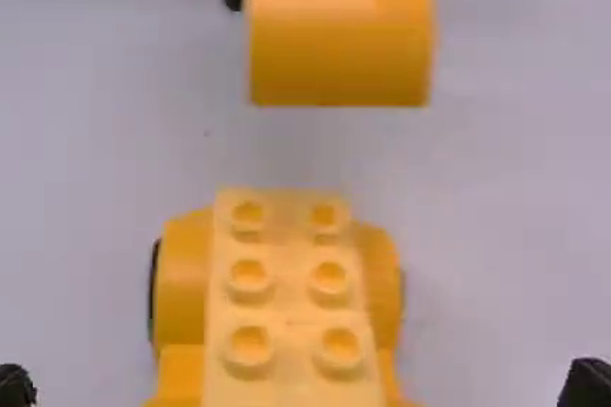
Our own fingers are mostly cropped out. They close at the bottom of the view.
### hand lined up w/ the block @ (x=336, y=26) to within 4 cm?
No.

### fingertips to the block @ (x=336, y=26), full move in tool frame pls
0.6 cm right, then 5.7 cm up, then 2.5 cm forward.

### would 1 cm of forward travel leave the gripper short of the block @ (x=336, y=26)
Yes.

